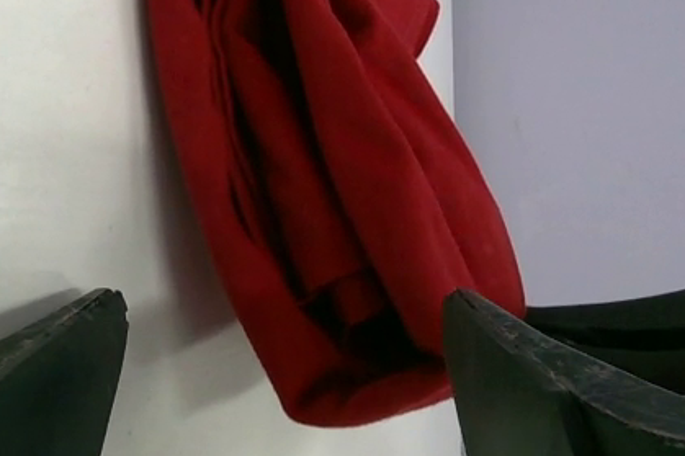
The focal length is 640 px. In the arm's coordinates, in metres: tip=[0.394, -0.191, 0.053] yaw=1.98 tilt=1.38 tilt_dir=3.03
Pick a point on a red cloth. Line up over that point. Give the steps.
Red cloth: pixel (349, 211)
Going straight down, the gripper lands at: (124, 301)
Gap right in the picture ≈ 0.026 m
Gap up in the picture ≈ 0.025 m
Picture right, in the arm's axes = (cos(yaw), sin(yaw)) = (cos(1.98), sin(1.98)) = (-0.398, 0.917)
Picture up, in the arm's axes = (-sin(yaw), cos(yaw)) = (-0.917, -0.398)
Move = gap right × picture right + gap up × picture up = 0.026 × (-0.398, 0.917) + 0.025 × (-0.917, -0.398) = (-0.033, 0.014) m
New position = tip + move = (0.394, -0.191) + (-0.033, 0.014) = (0.361, -0.177) m
Length of the move = √((-0.033)² + 0.014²) = 0.036 m
Lined up already (within 0.02 m)? 0.036 ≥ 0.02, so no
